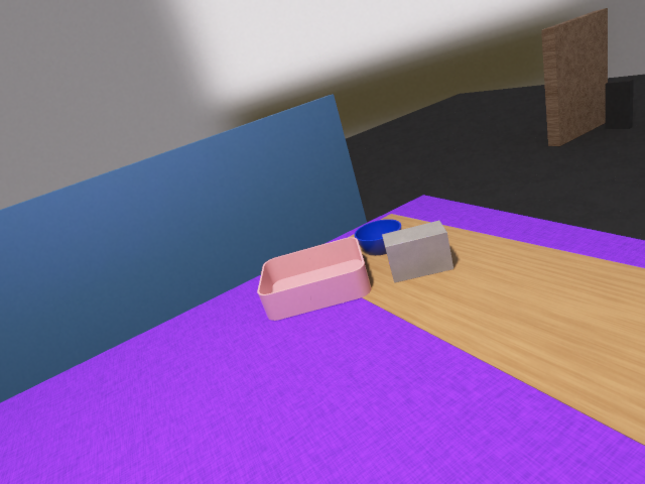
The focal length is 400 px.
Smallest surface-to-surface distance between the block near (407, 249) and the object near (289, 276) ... 3.3 cm
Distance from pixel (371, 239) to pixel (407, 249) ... 15.7 cm
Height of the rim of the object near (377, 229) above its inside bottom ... 2.7 cm
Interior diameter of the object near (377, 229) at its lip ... 7.2 cm
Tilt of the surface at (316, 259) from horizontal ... 90°
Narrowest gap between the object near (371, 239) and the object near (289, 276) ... 0.9 cm
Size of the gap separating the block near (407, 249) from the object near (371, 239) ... 3.9 cm
